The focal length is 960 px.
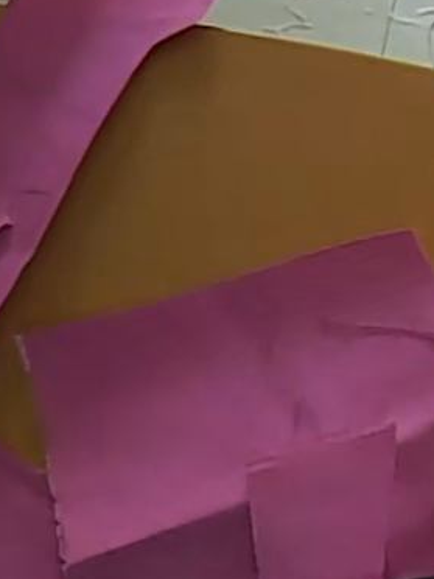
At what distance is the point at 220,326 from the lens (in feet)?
2.03

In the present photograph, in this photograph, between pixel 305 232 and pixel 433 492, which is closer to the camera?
pixel 433 492

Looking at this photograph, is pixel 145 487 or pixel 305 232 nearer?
pixel 145 487

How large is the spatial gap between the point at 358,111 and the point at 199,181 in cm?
12.0

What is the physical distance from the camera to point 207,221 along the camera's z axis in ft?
2.18

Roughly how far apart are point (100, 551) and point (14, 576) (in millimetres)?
58

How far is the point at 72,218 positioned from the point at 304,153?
16.5 cm

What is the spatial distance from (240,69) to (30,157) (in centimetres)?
15.8

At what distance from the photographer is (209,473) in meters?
0.59

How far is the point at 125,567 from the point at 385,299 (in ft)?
0.78

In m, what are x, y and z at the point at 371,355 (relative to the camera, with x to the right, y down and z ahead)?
(0.098, 0.043, 0.613)

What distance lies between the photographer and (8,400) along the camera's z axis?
0.63 m

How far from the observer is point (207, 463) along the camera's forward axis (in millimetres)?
589

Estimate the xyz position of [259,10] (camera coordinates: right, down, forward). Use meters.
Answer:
(0.065, -0.434, 1.520)

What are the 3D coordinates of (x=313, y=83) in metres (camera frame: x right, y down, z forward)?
(0.066, -0.142, 0.671)

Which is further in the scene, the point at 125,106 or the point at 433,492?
the point at 125,106

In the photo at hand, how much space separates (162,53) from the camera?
68.1 cm

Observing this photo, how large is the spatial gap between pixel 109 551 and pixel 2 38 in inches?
14.79

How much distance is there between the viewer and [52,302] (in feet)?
2.10

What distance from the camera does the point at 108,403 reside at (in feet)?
1.99

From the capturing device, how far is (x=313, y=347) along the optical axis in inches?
24.27
